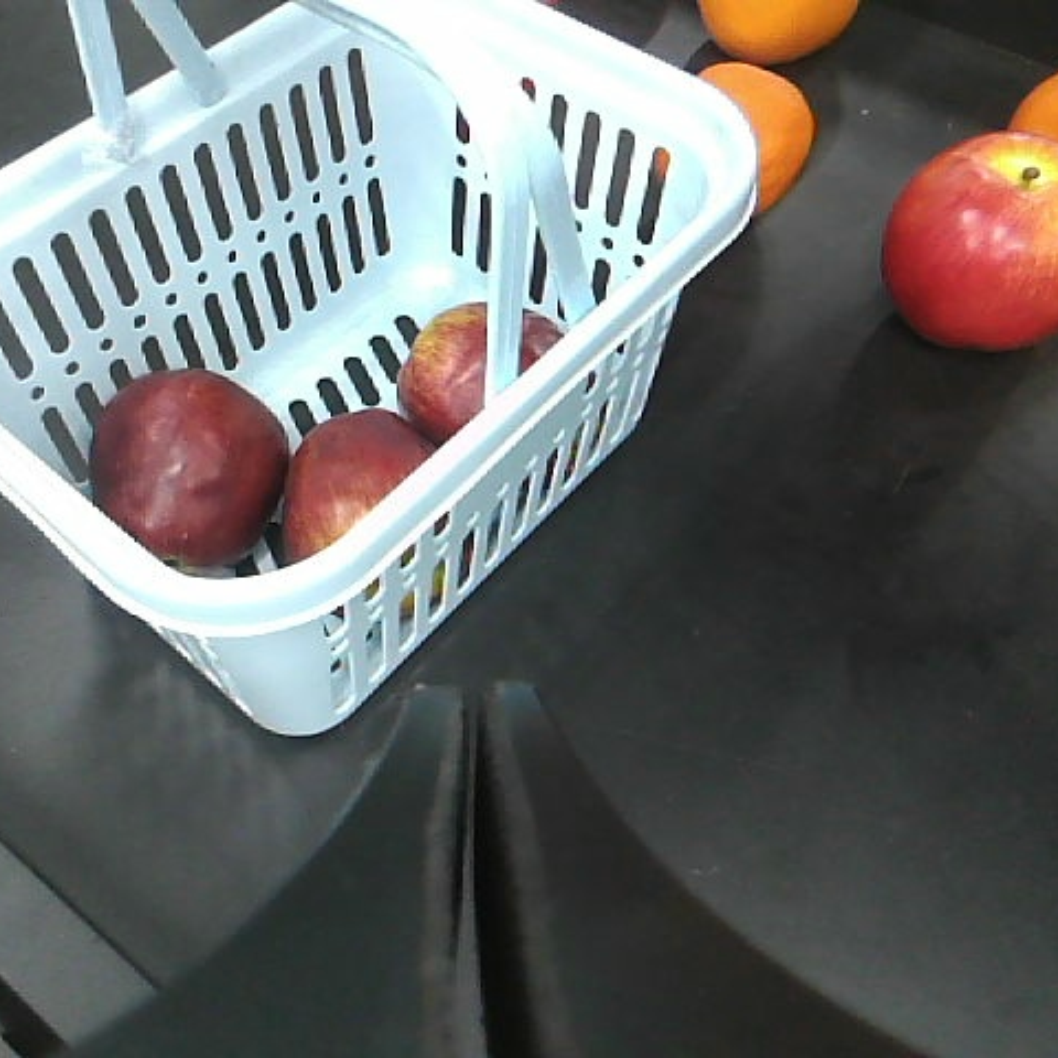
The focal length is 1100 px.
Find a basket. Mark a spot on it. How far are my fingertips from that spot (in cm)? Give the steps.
Where the fingertips would meet: at (472, 776), depth ≈ 12.0 cm
Basket: at (708, 128), depth ≈ 39.3 cm
Forward = object depth - fingertip depth = 39.3 - 12.0 = 27.3 cm
Right of the fingertips ≈ 8.4 cm
Down from the fingertips ≈ -16.2 cm
Total distance = √(forward² + right² + down²) = √(27.3² + 8.4² + (-16.2)²) = 32.8 cm
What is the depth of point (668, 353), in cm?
50.6
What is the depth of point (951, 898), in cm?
37.7
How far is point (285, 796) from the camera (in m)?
0.395
